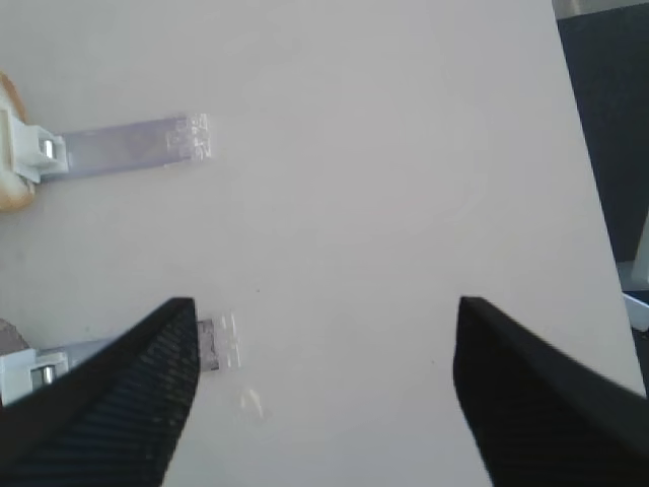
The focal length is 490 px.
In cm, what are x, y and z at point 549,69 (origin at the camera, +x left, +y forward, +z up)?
(-16.5, 37.1, 11.8)

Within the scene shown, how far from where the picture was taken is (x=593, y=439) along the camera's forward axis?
64 mm

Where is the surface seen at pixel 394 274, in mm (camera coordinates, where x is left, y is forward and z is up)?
(-48, 353, -33)

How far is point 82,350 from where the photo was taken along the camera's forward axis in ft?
1.13

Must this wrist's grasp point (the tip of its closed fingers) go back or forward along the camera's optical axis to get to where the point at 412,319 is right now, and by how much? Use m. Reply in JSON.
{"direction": "forward", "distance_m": 0.227}

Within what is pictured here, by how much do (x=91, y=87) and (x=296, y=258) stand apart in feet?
0.64

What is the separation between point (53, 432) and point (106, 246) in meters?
0.31

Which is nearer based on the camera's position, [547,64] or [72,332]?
[72,332]

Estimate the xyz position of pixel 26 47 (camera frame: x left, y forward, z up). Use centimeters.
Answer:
(22.3, 37.0, 13.4)

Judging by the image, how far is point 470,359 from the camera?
0.11m

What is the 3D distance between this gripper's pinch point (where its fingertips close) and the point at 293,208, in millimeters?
239

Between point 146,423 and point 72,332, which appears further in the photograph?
point 72,332

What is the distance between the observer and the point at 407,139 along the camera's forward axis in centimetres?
36.4

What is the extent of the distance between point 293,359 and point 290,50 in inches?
8.90

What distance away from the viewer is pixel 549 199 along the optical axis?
0.36 m

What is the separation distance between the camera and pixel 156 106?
1.197ft

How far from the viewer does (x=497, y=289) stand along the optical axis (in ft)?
1.15

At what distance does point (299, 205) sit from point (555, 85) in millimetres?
209

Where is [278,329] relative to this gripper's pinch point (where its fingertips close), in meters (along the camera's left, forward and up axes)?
(0.034, 0.225, -0.046)

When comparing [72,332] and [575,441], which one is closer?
[575,441]

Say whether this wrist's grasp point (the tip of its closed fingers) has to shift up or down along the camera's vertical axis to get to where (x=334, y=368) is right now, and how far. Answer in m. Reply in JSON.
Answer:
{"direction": "down", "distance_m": 0.073}

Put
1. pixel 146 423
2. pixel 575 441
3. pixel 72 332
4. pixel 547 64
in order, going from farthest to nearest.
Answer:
pixel 547 64, pixel 72 332, pixel 146 423, pixel 575 441

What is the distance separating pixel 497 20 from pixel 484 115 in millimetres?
74

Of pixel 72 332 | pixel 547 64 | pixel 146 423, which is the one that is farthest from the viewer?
pixel 547 64

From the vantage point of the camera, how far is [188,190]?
358 mm

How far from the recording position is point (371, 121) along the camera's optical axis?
366mm

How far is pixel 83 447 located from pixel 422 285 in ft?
0.99
